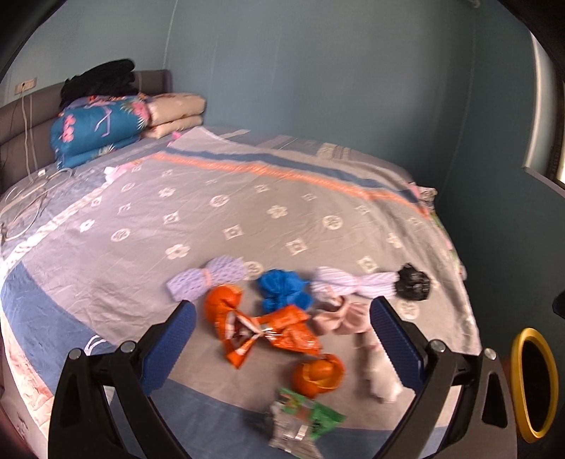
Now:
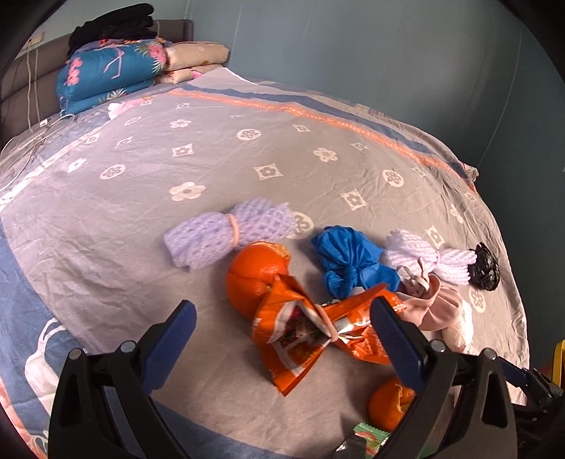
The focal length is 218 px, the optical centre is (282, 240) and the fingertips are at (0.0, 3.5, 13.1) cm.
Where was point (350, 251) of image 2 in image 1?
[280, 285]
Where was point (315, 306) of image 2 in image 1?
[248, 317]
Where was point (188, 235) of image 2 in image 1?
[181, 282]
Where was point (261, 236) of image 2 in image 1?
[224, 280]
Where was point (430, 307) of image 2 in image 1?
[343, 317]
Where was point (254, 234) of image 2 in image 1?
[220, 280]
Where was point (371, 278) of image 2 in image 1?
[291, 301]
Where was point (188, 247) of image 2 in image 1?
[181, 289]
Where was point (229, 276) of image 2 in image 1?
[206, 305]
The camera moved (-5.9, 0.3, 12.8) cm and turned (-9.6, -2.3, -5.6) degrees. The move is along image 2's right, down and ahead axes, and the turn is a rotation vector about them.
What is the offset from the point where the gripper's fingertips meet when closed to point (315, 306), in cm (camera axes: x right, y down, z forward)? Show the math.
Match in image 1: (248, 317)
Lens distortion: too large to triangulate
Estimated depth: about 12.1 cm
Right of the camera: about 1.9 cm
Down from the camera: about 3.9 cm
From the fingertips = (right, down, depth) - fingertips = (1.9, 3.9, 12.1) - (0.0, 3.5, 13.1) = (1.9, 0.4, -1.0) cm
Between the fingers? yes
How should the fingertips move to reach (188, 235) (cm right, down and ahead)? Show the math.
Match in image 1: (181, 282)
Lens distortion: small
With the camera's turn undone = (181, 282) rotated by (9.6, 2.3, 5.6) degrees = (191, 235)
Disparity in x = 191 - 188 = 3 px, too small to triangulate
Estimated depth: about 16.9 cm
Right of the camera: about -7.8 cm
Down from the camera: about -0.4 cm
From the fingertips = (right, down, depth) - fingertips = (-7.8, -0.4, 16.9) - (0.0, 3.5, 13.1) = (-7.8, -3.9, 3.8) cm
Between the fingers? no
